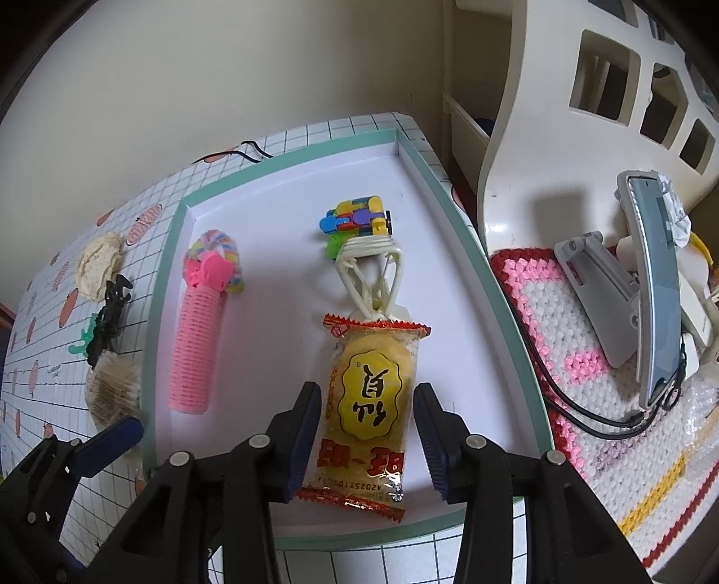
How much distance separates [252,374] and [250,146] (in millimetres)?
318

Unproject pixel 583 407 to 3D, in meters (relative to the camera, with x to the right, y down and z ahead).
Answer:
(0.148, 0.061, 0.136)

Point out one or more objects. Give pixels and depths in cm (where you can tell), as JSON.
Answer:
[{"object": "crocheted mat", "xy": [562, 324], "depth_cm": 16.5}, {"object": "yellow snack packet", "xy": [371, 400], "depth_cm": 12.1}, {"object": "white basket", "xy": [584, 90]}]

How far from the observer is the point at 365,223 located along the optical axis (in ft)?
0.514

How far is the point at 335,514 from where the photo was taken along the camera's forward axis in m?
0.122

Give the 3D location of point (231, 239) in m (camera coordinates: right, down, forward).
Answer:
(-0.109, -0.063, 0.201)

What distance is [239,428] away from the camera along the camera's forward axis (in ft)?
0.486

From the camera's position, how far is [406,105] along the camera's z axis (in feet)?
1.137

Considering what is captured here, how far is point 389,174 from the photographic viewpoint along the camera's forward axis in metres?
0.227

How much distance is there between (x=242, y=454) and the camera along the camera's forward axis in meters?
0.069

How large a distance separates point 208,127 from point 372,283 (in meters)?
0.419

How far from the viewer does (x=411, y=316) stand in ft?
0.545

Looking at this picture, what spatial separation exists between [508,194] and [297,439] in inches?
8.47

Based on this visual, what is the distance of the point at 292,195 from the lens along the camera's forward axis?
0.230 meters

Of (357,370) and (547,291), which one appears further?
(547,291)

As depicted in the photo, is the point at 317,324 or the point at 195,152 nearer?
the point at 317,324

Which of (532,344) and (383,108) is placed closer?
(532,344)

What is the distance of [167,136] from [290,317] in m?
0.445
